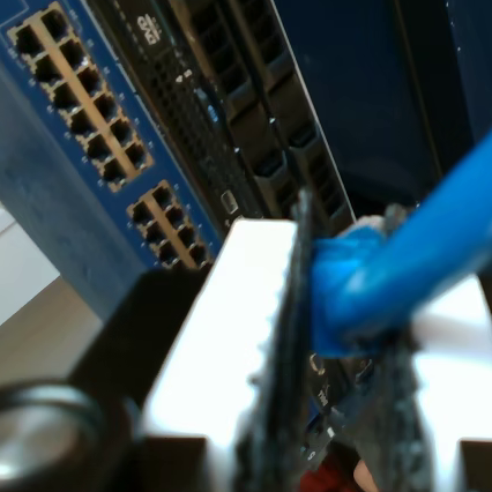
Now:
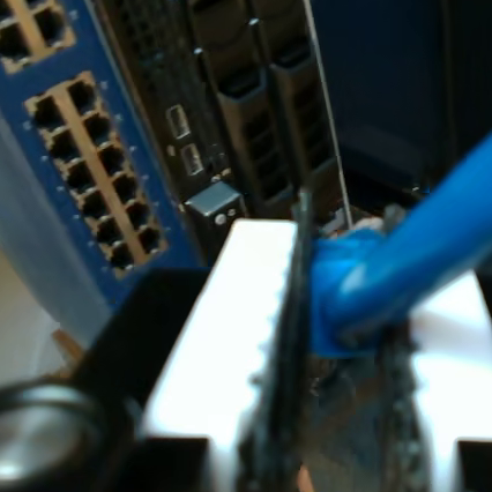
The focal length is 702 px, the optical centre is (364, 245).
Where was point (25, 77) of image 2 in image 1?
[126, 192]
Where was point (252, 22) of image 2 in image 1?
[272, 121]
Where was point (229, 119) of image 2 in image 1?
[265, 192]
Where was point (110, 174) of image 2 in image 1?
[187, 246]
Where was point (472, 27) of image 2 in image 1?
[440, 79]
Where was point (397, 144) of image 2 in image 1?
[396, 171]
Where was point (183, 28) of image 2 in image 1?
[226, 137]
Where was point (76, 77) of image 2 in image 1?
[159, 185]
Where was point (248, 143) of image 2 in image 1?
[281, 206]
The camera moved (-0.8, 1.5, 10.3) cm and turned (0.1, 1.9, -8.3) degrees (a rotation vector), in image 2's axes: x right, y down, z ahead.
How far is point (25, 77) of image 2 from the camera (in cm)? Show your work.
Same point in image 1: (126, 192)
Lens distortion: small
Without the rotation = (126, 192) rotated by (-0.1, -1.9, 8.3) degrees = (110, 157)
Shift in x = 110 - 25 = 85 px
Pixels from centre = 110 - 364 = -254 px
Depth = (focal length * move right - pixels from centre * move ahead) / shift = (702 * (-0.8) - (-254) * 10.3) / 85 = (-561.6 - (-2616.2)) / 85 = 2054.6 / 85 = 24.2 cm
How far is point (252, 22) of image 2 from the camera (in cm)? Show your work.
Same point in image 1: (272, 121)
Lens distortion: small
Without the rotation = (272, 121) rotated by (-0.1, -1.9, 8.3) degrees = (267, 108)
Shift in y = 108 - 22 = 86 px
Pixels from centre = 108 - 245 = -137 px
Depth = (focal length * move down - pixels from centre * move ahead) / shift = (702 * 1.5 - (-137) * 10.3) / 86 = (1053 - (-1411.1)) / 86 = 2464.1 / 86 = 28.7 cm
